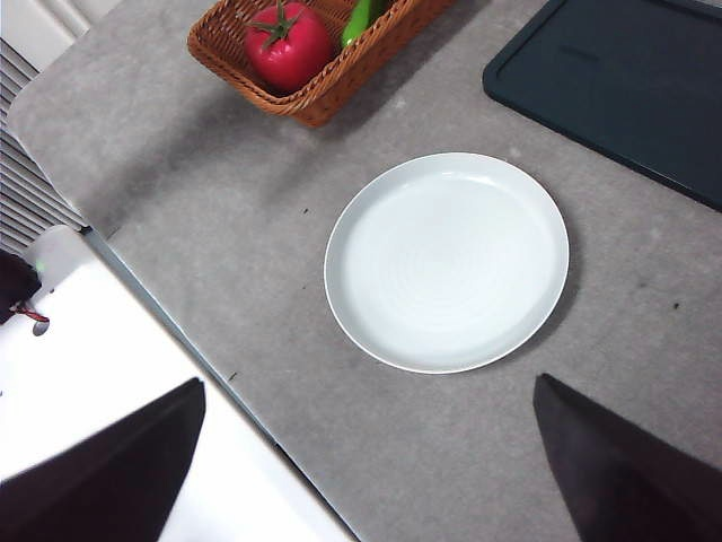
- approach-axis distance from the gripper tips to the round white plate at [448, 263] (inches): 10.5
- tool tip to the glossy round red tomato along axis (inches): 16.4
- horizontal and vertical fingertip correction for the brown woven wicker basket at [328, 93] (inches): left by 1.5 and up by 2.1
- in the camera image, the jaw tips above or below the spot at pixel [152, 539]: above
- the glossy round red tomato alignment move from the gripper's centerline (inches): left by 3.0 and up by 3.7
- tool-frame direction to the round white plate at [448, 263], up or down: down
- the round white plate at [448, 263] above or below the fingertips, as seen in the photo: above
